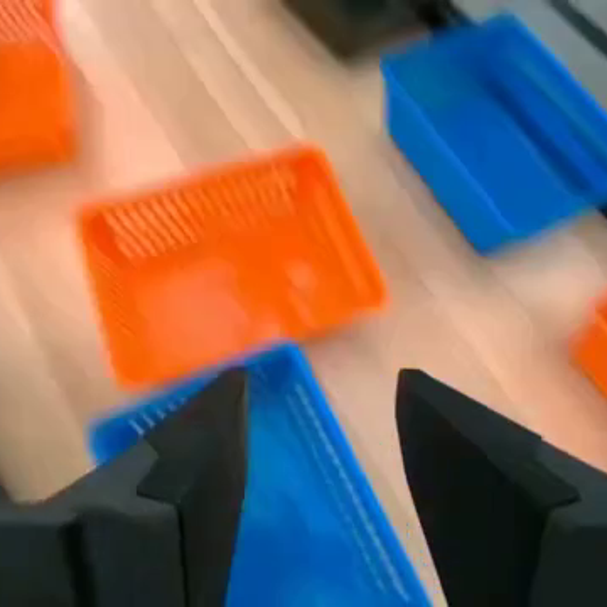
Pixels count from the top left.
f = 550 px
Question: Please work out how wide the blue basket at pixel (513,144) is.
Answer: 12.7 centimeters.

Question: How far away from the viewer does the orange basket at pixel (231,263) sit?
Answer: 36.0 centimeters.

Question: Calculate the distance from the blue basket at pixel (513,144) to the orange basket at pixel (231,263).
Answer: 23.0 centimeters.

